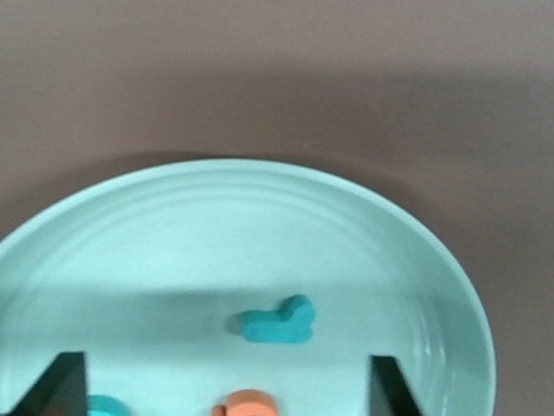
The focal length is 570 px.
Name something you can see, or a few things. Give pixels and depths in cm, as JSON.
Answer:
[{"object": "green plate", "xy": [424, 283], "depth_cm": 20.3}]

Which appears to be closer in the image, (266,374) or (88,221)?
(88,221)

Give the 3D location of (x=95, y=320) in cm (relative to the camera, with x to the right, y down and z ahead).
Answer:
(-6.4, 3.9, 20.0)

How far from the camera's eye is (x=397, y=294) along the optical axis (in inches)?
8.24

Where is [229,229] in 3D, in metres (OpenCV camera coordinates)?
(-0.016, 0.007, 0.194)

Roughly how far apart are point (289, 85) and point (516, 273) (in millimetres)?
119

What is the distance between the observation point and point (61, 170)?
0.187 m

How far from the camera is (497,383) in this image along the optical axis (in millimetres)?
244

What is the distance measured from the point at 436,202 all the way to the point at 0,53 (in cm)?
15.7

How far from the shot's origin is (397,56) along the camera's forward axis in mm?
188

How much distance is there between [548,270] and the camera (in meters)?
0.226

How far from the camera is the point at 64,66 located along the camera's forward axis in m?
0.175

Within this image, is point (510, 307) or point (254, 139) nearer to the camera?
point (254, 139)

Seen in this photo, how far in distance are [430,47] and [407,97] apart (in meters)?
0.018

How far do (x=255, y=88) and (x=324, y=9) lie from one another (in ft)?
0.111

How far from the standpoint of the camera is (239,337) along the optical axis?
0.698ft

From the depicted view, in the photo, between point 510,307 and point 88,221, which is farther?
point 510,307

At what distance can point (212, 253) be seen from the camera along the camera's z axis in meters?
0.197
